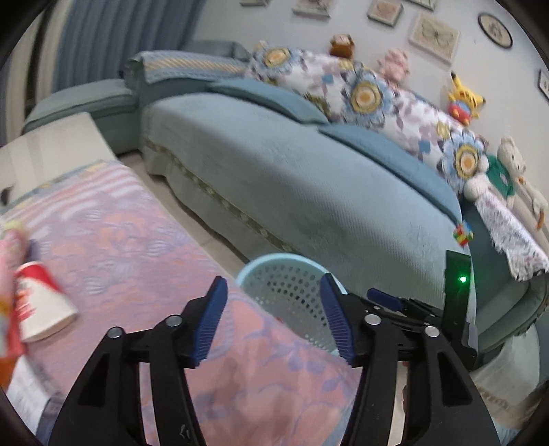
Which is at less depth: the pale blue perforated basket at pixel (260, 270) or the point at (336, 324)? point at (336, 324)
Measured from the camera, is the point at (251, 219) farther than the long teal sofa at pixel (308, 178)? Yes
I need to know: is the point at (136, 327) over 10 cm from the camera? Yes
